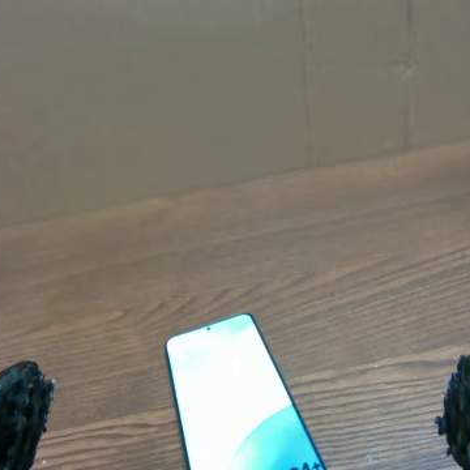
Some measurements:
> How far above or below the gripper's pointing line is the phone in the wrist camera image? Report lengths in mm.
154 mm down
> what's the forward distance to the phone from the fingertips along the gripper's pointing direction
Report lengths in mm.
118 mm
